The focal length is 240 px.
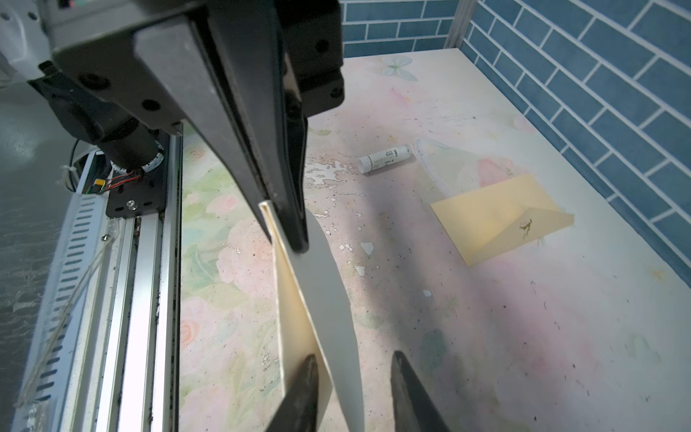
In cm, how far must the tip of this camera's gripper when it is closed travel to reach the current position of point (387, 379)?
22.0

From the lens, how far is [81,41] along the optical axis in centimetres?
7.3

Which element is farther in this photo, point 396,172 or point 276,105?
point 396,172

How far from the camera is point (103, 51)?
77mm

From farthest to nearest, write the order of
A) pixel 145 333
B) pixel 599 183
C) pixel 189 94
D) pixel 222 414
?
pixel 599 183
pixel 145 333
pixel 222 414
pixel 189 94

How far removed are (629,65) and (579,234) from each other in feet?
0.902

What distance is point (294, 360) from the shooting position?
0.275ft

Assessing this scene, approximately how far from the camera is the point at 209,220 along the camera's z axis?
35.8 cm

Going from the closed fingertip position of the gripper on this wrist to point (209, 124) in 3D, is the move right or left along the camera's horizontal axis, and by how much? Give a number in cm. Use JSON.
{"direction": "left", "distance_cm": 4.5}

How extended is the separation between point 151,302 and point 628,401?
587mm

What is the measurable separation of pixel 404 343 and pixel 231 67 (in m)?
0.304

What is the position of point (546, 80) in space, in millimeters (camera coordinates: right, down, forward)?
(421, -297, 528)

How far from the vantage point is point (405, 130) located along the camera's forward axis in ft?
1.624

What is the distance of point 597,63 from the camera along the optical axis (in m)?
0.443

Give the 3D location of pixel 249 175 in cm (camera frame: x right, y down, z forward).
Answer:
(-3.5, -1.6, 8.3)

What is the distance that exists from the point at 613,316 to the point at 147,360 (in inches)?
23.53

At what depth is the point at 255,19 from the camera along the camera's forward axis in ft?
0.245

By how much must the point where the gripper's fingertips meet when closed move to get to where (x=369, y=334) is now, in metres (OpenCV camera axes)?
(0.023, 0.074, 0.205)

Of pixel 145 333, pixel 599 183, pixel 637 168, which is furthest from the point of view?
pixel 599 183

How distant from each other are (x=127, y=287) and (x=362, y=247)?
305mm

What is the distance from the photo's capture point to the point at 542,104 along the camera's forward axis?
544mm

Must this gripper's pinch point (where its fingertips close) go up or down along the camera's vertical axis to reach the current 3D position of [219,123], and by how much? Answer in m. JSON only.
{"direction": "up", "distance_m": 0.081}

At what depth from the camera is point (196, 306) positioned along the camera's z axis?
300 millimetres

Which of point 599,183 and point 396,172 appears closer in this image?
point 396,172

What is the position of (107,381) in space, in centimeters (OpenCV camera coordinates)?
(-25.9, 15.3, 25.7)

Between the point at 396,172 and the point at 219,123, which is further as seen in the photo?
the point at 396,172

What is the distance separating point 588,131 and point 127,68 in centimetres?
67.8
